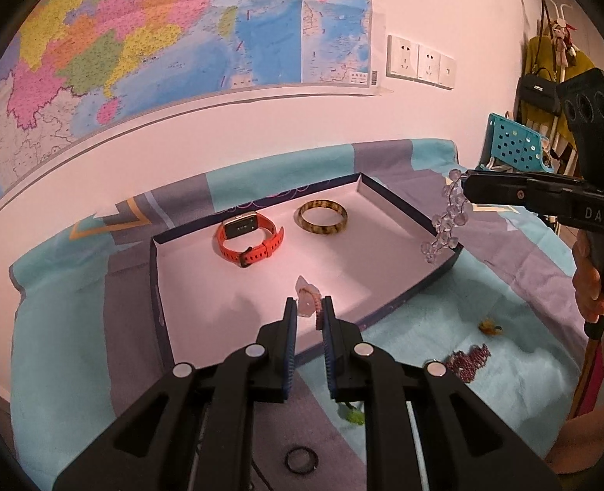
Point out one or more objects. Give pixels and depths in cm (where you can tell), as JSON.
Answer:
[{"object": "clear bead strand", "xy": [445, 222]}, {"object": "box", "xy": [422, 218], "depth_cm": 26.4}, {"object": "orange watch", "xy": [249, 240], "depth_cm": 27.0}]

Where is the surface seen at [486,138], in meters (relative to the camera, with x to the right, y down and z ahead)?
(0.700, -0.407, 0.638)

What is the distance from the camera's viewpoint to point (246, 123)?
11.96 inches

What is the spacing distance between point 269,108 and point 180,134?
5.20 inches

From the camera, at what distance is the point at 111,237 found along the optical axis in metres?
0.27

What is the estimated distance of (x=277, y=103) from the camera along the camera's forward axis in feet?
1.00

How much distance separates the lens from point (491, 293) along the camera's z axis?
8.09 inches

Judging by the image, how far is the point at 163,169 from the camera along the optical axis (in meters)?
0.28

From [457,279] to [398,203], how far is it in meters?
0.13

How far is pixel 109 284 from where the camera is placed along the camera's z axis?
213 millimetres

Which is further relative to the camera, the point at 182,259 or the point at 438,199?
the point at 438,199

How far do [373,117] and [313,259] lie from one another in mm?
320

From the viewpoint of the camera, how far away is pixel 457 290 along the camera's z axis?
0.21 m

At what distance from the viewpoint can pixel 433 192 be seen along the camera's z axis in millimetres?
365

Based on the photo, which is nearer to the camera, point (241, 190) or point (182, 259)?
point (182, 259)

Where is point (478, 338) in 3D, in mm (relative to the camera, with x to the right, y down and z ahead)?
(169, 90, 170)

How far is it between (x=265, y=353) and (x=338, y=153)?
375 mm
